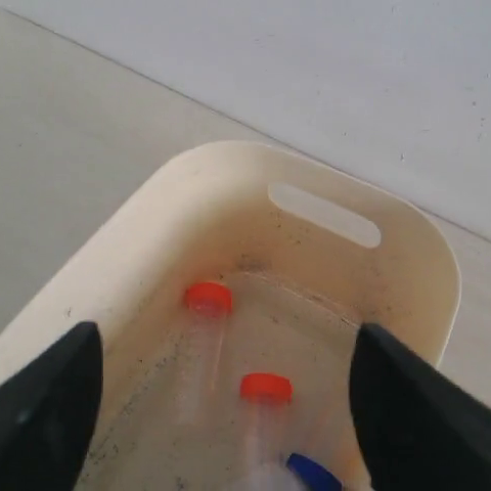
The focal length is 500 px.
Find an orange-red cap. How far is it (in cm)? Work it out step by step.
Location: (273, 388)
Edges: (240, 384), (292, 390)
Span in the image = √((292 - 240)² + (390 - 384)²) = 52 px
Real span ≈ 3.5 cm
Depth = focal length · real span / span in the image = 500 · 3.5 / 52 = 33.7 cm
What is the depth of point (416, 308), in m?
0.28
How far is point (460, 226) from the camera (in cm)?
41.1
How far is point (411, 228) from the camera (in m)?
0.26
